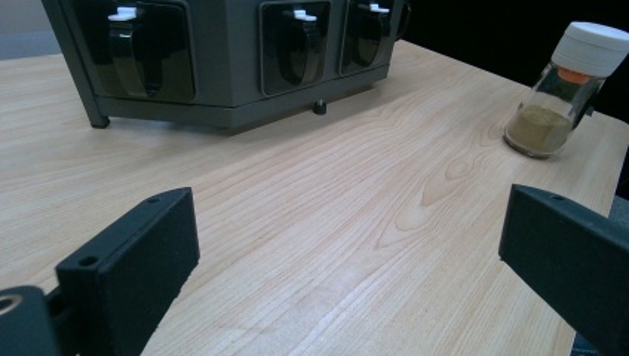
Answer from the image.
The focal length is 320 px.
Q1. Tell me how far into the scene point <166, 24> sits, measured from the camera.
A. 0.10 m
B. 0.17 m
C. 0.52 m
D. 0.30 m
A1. D.

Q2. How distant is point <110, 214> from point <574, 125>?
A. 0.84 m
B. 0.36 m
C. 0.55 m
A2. C.

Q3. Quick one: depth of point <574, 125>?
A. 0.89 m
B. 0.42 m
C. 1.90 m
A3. B.

